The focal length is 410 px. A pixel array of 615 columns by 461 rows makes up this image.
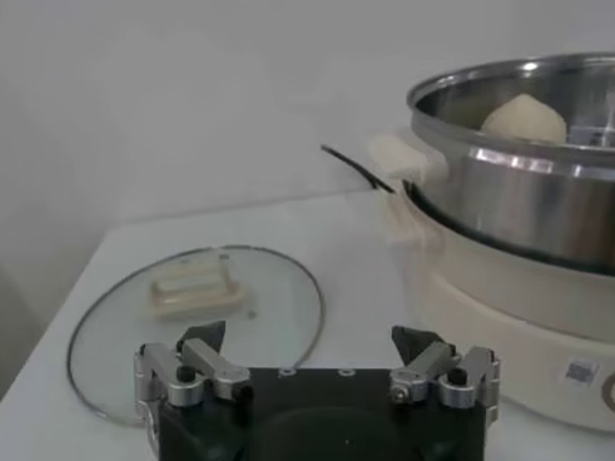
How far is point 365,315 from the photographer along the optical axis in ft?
1.394

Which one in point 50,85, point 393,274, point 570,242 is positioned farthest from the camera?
point 50,85

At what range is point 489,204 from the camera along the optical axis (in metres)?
0.265

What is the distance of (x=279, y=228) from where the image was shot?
0.592 m

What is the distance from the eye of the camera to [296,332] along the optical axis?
0.409m

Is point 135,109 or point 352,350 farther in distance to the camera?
point 135,109

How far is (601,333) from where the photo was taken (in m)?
0.264

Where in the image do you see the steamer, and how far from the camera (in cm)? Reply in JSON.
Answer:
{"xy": [536, 202], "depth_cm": 24.3}

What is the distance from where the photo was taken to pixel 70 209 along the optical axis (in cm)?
63.7

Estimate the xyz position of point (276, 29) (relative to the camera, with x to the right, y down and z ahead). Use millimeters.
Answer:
(-43, -268, 547)

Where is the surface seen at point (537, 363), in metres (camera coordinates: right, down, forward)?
(0.160, 0.093, 0.291)

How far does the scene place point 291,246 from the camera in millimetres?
549

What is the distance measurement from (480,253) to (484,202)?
3.8cm

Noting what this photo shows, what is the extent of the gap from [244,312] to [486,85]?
0.341 metres

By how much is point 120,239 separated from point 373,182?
407 millimetres

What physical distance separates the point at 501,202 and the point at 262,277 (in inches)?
11.86

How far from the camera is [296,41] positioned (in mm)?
558

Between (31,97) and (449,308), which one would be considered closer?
(449,308)
